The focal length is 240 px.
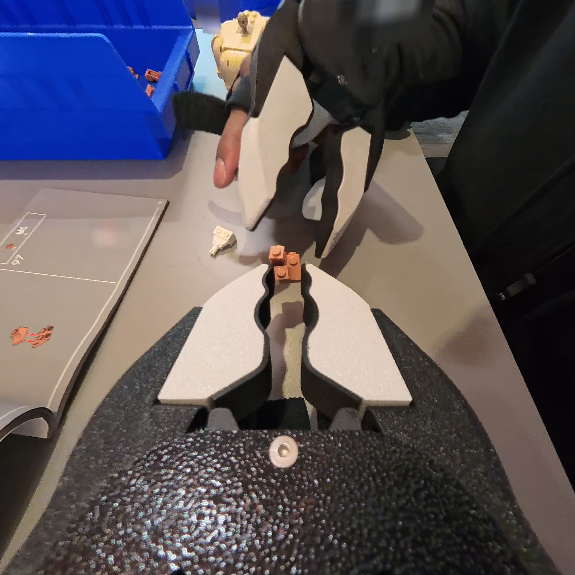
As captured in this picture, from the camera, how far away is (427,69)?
9.94 inches

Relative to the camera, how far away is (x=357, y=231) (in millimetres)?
221

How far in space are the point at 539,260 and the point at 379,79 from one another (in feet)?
0.54

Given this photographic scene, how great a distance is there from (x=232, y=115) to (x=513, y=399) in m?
0.25

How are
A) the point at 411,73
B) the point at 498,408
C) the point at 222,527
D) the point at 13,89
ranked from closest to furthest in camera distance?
the point at 222,527 < the point at 498,408 < the point at 13,89 < the point at 411,73

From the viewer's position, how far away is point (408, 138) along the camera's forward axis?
0.961 feet

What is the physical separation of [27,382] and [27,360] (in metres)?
0.01

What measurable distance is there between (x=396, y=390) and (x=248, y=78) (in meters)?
0.18

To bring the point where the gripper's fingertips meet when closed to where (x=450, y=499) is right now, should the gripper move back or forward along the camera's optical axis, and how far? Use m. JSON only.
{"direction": "back", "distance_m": 0.100}

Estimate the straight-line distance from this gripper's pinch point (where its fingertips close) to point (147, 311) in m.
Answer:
0.12

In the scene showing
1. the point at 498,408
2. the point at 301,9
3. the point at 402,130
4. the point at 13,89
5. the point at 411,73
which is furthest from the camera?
the point at 402,130

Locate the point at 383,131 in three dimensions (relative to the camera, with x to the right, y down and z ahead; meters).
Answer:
(0.070, -0.115, 0.177)

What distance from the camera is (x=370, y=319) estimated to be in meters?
0.09

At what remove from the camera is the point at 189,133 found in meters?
0.29

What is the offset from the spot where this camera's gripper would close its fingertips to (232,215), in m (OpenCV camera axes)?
(-0.051, -0.058, 0.085)

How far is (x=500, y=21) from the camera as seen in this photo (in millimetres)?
228

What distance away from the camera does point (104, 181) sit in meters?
0.25

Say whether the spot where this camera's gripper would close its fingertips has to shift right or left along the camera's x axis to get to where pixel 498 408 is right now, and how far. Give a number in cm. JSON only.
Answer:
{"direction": "right", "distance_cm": 13.5}

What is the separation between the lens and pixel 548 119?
0.16 m

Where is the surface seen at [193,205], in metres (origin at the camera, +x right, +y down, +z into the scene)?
(-0.090, -0.079, 0.233)

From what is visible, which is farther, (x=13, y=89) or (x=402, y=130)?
(x=402, y=130)

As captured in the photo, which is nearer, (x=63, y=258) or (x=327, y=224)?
(x=327, y=224)

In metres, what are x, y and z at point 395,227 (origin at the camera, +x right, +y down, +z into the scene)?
(0.100, -0.055, 0.224)

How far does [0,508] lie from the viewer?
0.13 m

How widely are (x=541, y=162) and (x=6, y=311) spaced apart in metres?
0.39

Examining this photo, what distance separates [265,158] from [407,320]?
5.82 inches

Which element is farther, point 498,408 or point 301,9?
point 498,408
